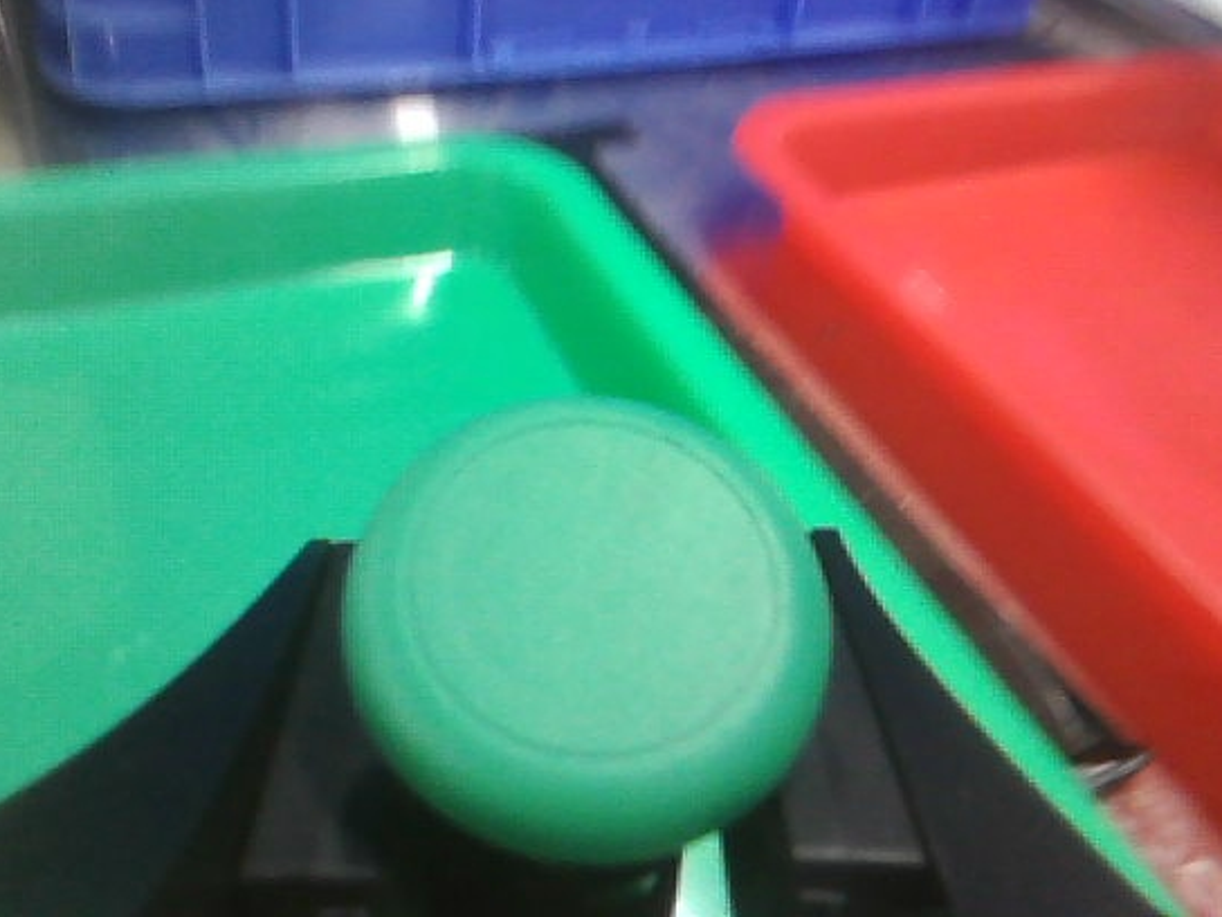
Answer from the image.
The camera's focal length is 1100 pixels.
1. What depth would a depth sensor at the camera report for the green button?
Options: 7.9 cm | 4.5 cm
7.9 cm
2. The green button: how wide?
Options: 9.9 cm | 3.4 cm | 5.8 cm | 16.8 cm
3.4 cm
